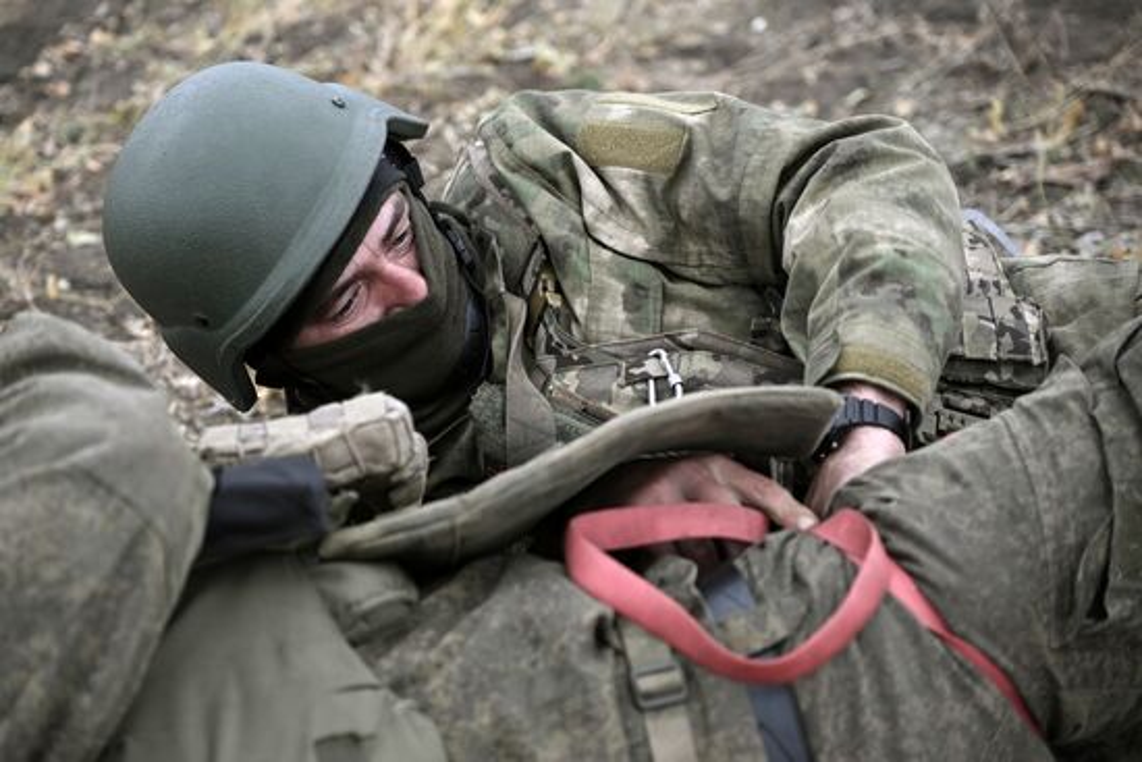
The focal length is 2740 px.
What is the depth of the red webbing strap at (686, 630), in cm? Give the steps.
Opposite edges: (566, 567), (888, 586)
Real span ≈ 19.5 cm
Span in the image = √((888 − 566)² + (586 − 567)²) = 323 px
Depth = focal length × real span / span in the image = 2740 × 19.5 / 323 = 165.4 cm
